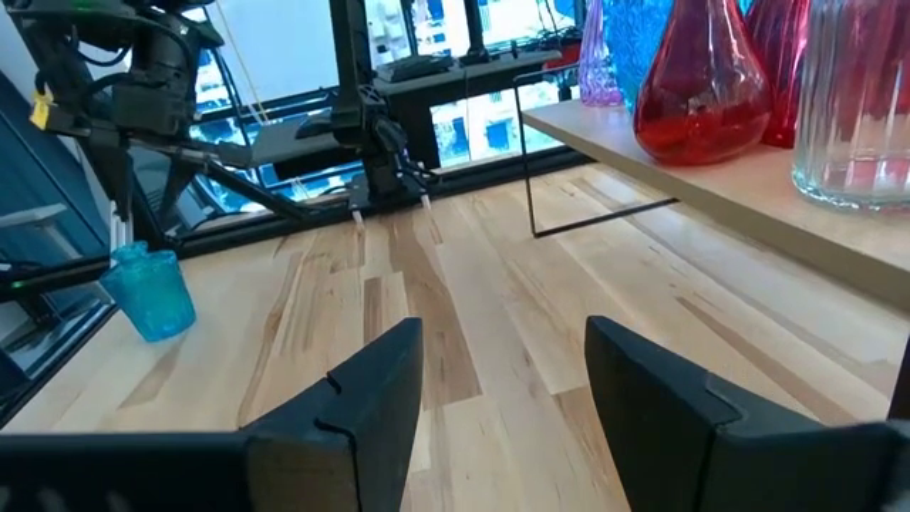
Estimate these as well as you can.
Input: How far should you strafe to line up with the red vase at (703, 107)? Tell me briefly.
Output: The TCP must translate sideways to align with the red vase at (703, 107), by 10.4cm right.
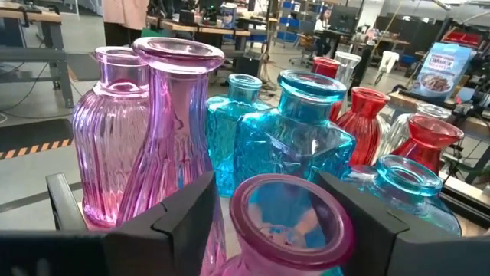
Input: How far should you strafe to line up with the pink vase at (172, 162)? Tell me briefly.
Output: The TCP must translate sideways to align with the pink vase at (172, 162), by 4.3cm left.
